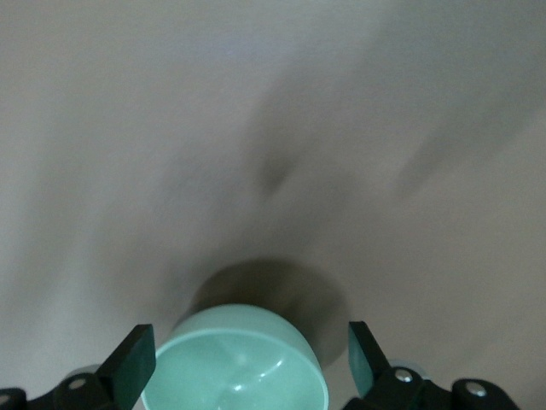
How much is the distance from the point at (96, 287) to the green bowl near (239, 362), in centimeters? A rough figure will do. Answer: Approx. 13 cm
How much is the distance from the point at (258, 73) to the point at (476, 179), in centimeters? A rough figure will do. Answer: Approx. 16 cm
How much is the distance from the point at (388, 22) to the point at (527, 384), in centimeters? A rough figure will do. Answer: Approx. 32 cm
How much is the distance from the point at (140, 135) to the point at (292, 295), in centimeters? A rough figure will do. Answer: Approx. 16 cm
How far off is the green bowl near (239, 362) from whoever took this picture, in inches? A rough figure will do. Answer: Approx. 11 in
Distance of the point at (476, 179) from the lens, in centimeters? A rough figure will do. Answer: Approx. 22 cm
